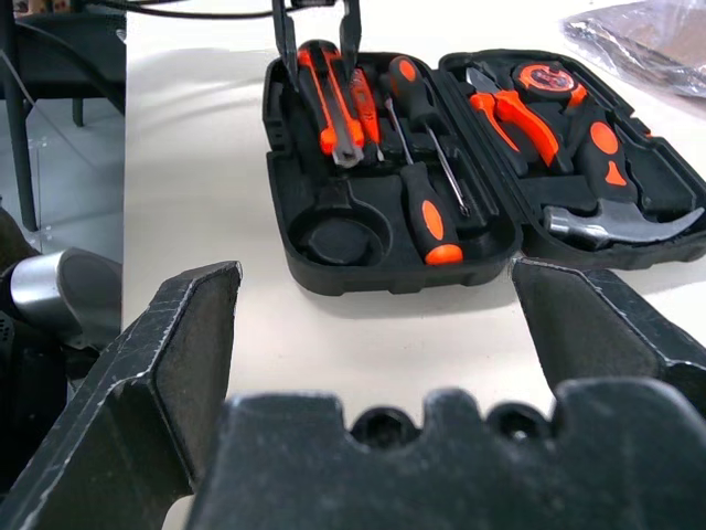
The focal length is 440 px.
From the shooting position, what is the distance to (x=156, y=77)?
38.8cm

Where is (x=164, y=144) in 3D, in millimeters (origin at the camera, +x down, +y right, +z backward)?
(-89, -138, -326)

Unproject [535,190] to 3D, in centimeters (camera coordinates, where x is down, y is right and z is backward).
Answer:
(-4.7, 12.2, -28.6)

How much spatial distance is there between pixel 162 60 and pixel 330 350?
0.343 metres

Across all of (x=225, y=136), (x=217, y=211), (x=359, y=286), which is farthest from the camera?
(x=225, y=136)

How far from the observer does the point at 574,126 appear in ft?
1.085

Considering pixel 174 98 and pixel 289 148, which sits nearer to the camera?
pixel 289 148

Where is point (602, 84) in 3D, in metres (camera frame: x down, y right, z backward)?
(-0.151, 0.215, -0.368)

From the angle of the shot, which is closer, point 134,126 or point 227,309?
point 227,309

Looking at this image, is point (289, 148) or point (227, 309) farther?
point (289, 148)

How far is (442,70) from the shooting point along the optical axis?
1.235ft

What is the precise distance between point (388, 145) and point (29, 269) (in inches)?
12.26

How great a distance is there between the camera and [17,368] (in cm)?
28.5

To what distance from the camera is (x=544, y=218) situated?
27.3cm

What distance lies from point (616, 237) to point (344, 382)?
185mm

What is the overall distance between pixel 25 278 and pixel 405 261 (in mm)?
317

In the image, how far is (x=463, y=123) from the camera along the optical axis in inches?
12.70

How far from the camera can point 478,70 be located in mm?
392

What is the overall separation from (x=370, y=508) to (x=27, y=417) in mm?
327

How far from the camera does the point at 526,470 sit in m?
0.040

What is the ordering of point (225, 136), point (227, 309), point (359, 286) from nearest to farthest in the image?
point (227, 309), point (359, 286), point (225, 136)

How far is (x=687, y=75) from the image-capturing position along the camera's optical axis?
40.6 cm

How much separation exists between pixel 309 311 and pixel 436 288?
0.075 meters
